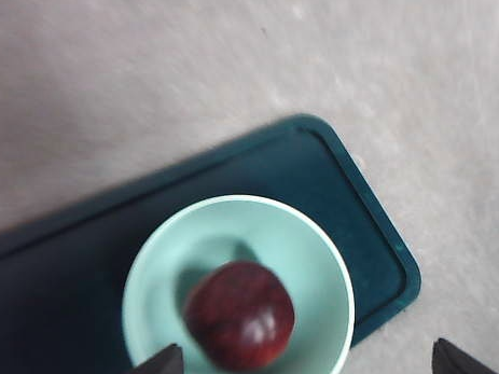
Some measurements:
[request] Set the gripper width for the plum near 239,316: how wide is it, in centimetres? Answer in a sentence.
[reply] The breadth of the plum near 239,316 is about 5.4 cm.
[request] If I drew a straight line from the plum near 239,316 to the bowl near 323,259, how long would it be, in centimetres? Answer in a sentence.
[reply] Between the plum near 239,316 and the bowl near 323,259, the distance is 6.4 cm.
